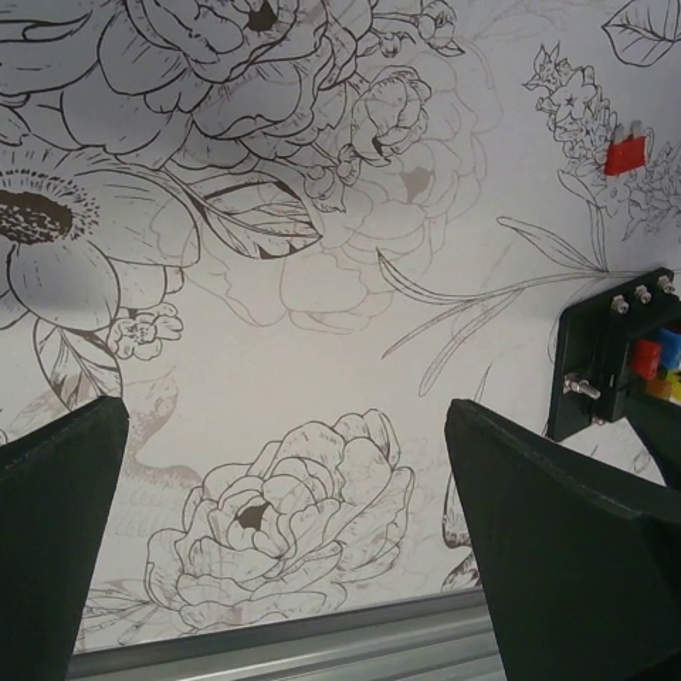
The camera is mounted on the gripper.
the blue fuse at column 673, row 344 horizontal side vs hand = Right.
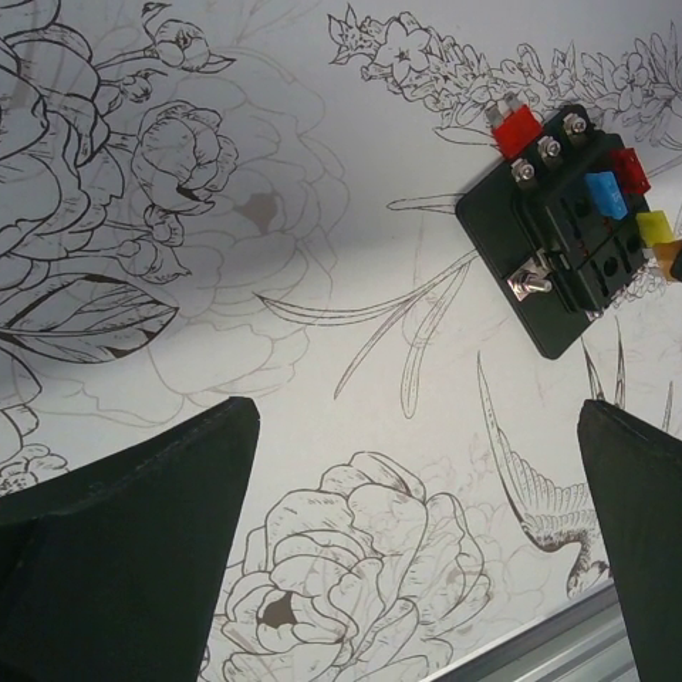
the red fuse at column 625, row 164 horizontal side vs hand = Right.
